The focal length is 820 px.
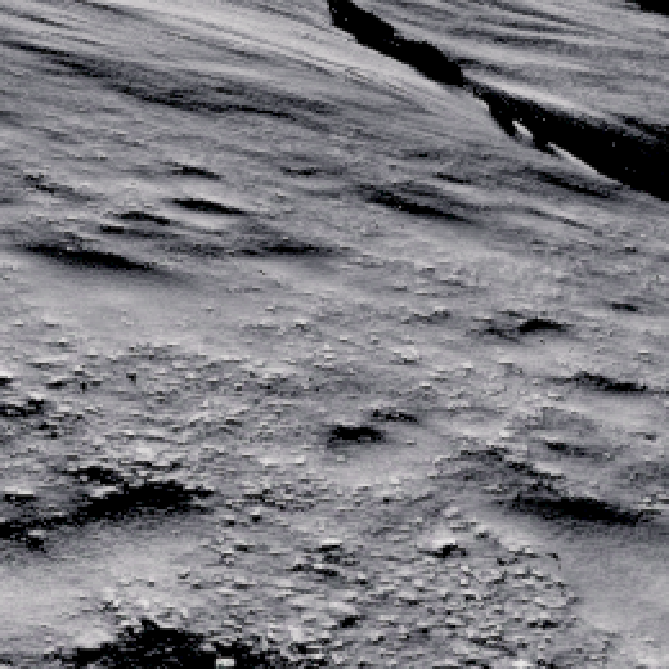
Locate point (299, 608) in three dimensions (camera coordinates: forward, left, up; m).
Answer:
(3.37, 0.15, -1.16)

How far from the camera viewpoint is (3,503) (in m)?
3.81

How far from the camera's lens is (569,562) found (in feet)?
12.8

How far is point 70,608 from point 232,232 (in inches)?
194

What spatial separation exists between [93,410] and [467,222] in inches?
231

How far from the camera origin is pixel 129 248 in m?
6.99

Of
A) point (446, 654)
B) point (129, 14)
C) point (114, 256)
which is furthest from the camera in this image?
point (129, 14)

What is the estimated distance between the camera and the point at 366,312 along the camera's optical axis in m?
6.59

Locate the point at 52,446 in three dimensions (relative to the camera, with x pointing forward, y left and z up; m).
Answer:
(4.28, 1.35, -0.59)

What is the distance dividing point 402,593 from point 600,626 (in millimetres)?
936

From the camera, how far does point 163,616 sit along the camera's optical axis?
3245mm

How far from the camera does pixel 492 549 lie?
3.93 m

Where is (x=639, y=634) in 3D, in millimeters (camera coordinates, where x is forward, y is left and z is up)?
(3453, -1404, -1365)

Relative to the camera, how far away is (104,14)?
18.3m

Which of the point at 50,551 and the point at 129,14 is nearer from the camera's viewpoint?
the point at 50,551

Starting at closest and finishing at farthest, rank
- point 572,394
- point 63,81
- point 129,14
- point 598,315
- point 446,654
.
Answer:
point 446,654
point 572,394
point 598,315
point 63,81
point 129,14

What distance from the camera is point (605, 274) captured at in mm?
8741

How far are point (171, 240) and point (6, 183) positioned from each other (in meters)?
1.57

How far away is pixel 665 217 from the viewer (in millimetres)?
12374

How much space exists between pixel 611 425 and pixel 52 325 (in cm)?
363

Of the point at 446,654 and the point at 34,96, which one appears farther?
the point at 34,96

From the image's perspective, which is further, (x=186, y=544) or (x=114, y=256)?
(x=114, y=256)

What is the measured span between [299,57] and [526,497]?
52.4 ft
